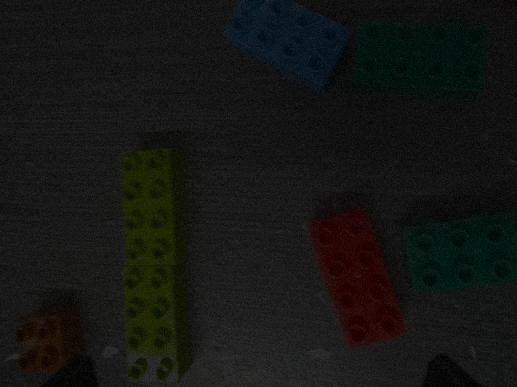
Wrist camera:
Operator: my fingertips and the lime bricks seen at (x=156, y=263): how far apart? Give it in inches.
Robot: 5.0
